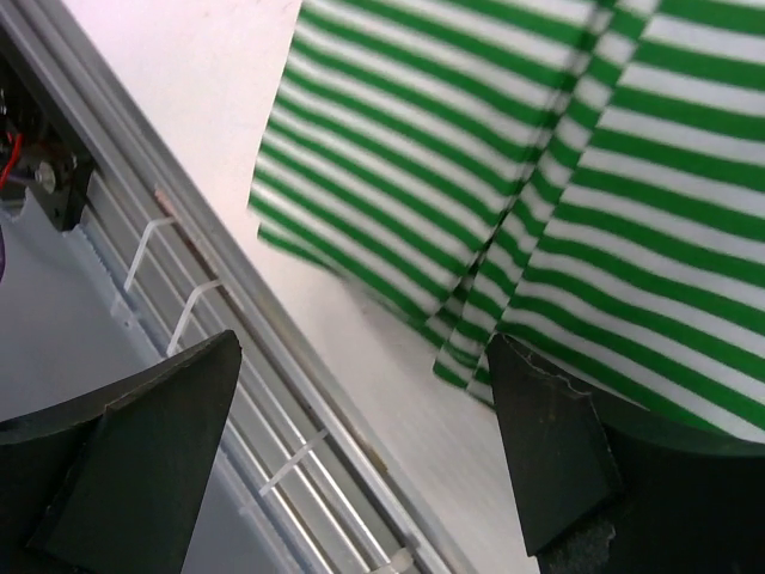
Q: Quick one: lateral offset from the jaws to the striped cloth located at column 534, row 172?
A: That's 1.8 in to the right.
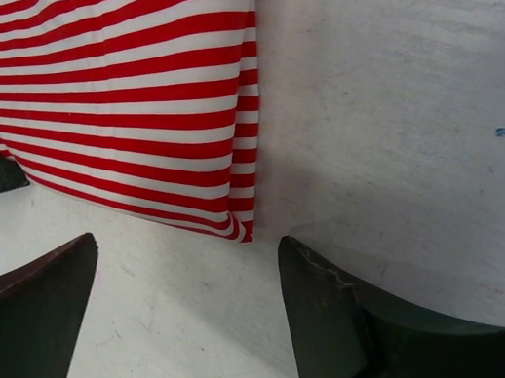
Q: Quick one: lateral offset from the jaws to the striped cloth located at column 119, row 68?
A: That's 1.1 in to the left.
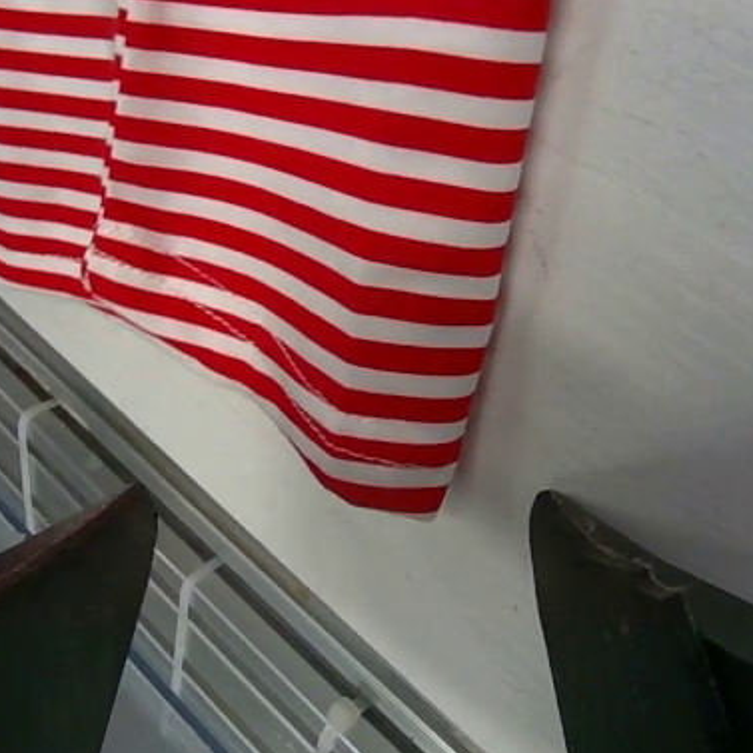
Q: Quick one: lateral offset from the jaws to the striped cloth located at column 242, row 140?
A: That's 0.8 in to the left.
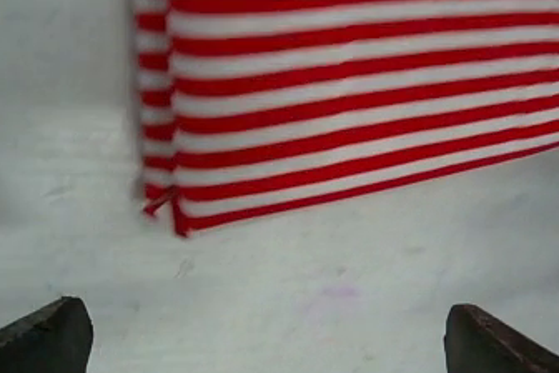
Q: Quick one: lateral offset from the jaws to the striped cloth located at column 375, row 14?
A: That's 1.1 in to the right.
